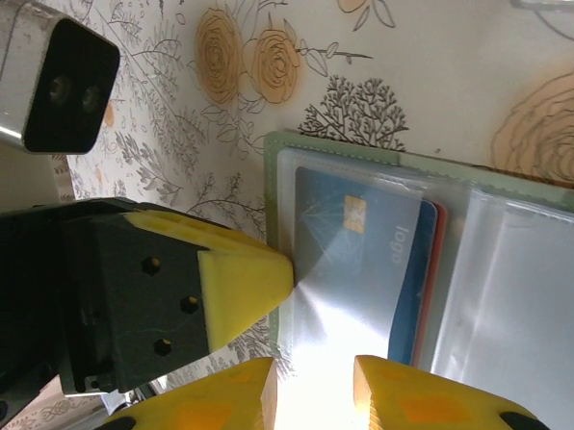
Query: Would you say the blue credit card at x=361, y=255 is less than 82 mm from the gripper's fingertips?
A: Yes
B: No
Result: A
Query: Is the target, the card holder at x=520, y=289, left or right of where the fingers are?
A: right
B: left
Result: A
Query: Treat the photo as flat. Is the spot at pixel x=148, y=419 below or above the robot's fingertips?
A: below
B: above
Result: A
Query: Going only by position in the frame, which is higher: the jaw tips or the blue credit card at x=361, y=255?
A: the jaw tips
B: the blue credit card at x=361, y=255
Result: B
